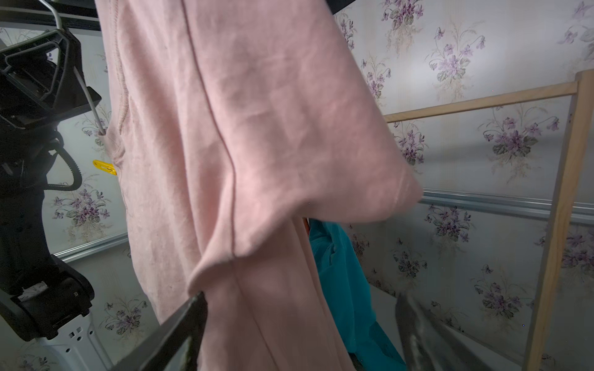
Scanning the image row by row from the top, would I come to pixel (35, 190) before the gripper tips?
yes
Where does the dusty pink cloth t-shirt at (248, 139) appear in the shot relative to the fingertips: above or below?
above
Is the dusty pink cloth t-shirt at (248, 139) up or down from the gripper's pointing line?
up
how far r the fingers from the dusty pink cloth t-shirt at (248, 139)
around 7.1cm
